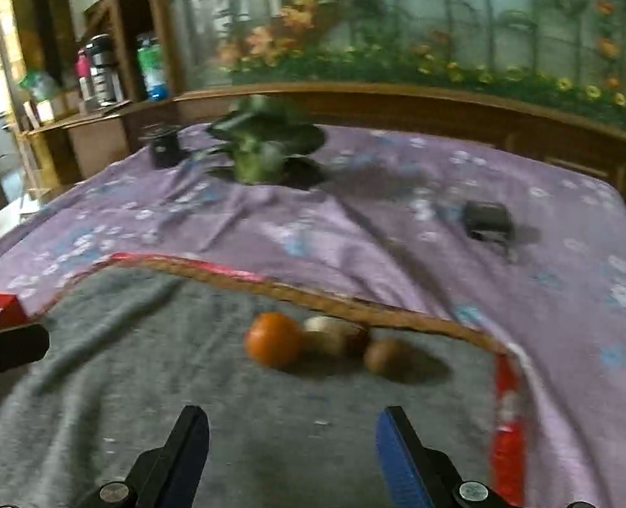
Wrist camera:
estimated depth of the spot at (259, 456) (m):
0.19
the spot at (109, 53) z-depth (m):
1.60
more remote of the spot at (347, 170) and the spot at (285, 127):
spot at (347, 170)
the spot at (421, 315) range from camera (m):
0.27
the spot at (109, 53) distance from the spot at (347, 170) (m):
1.76
